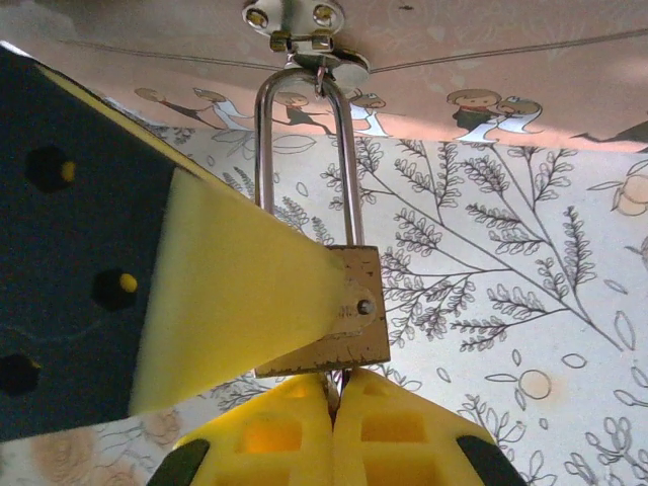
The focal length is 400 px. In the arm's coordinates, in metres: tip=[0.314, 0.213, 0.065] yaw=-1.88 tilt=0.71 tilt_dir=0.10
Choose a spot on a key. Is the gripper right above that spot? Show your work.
Key: at (333, 383)
Going straight down, the gripper lands at: (376, 368)
Gap right in the picture: about 0.003 m
Gap up in the picture: about 0.004 m
Picture right, in the arm's axes = (cos(yaw), sin(yaw)) = (cos(-1.88), sin(-1.88)) = (-0.304, -0.953)
Picture up, in the arm's axes = (-sin(yaw), cos(yaw)) = (0.953, -0.304)
Move = gap right * picture right + gap up * picture up = 0.003 * (-0.304, -0.953) + 0.004 * (0.953, -0.304) = (0.003, -0.004) m
Target = tip + move = (0.314, 0.213) + (0.003, -0.004) = (0.317, 0.209) m
Distance to move = sqrt(0.003^2 + (-0.004)^2) = 0.005 m
Lined up (within 0.02 m)? 0.005 < 0.02, so yes
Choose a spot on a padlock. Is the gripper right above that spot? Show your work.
Padlock: at (339, 308)
Going straight down, the gripper lands at: (376, 368)
Gap right in the picture: about 0.007 m (measured in the arm's xy plane; from this camera angle, the point appears left of the landing spot)
Gap up in the picture: about 0.019 m
Picture right, in the arm's axes = (cos(yaw), sin(yaw)) = (cos(-1.88), sin(-1.88)) = (-0.304, -0.953)
Picture up, in the arm's axes = (-sin(yaw), cos(yaw)) = (0.953, -0.304)
Move = gap right * picture right + gap up * picture up = 0.007 * (-0.304, -0.953) + 0.019 * (0.953, -0.304) = (0.016, -0.012) m
Target = tip + move = (0.314, 0.213) + (0.016, -0.012) = (0.330, 0.201) m
Distance to move = sqrt(0.016^2 + (-0.012)^2) = 0.02000 m
Lined up (within 0.02 m)? 0.02000 >= 0.02, so no
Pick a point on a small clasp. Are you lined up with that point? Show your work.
Small clasp: at (304, 41)
Going straight down, the gripper lands at: (376, 368)
Gap right in the picture: about 0.000 m
Gap up in the picture: about 0.081 m
Picture right, in the arm's axes = (cos(yaw), sin(yaw)) = (cos(-1.88), sin(-1.88)) = (-0.304, -0.953)
Picture up, in the arm's axes = (-sin(yaw), cos(yaw)) = (0.953, -0.304)
Move = gap right * picture right + gap up * picture up = 0.000 * (-0.304, -0.953) + 0.081 * (0.953, -0.304) = (0.077, -0.025) m
Target = tip + move = (0.314, 0.213) + (0.077, -0.025) = (0.391, 0.188) m
Distance to move = sqrt(0.077^2 + (-0.025)^2) = 0.081 m
Lined up (within 0.02 m)? 0.081 >= 0.02, so no
